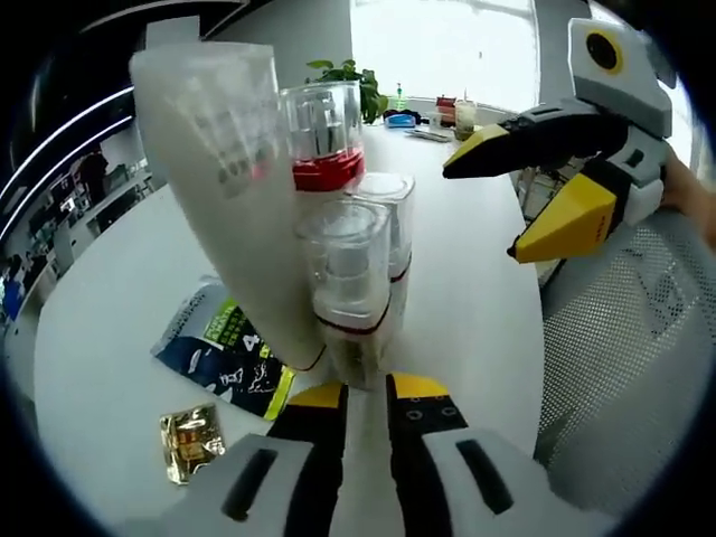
How far does the camera sit from the packet at x=229, y=347, in inches? Format: JSON

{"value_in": 6.6}

Is pixel x=411, y=374 more distant from the camera than 8 inches? Format: JSON

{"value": false}

I'm wondering how far the packet at x=229, y=347 is from pixel x=338, y=186. (Unit: inches) Format: JSON

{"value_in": 6.2}

